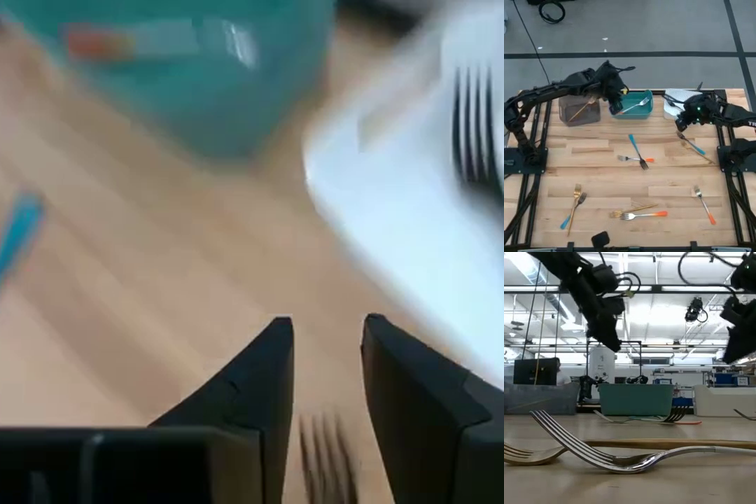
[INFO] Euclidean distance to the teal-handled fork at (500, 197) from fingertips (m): 0.172
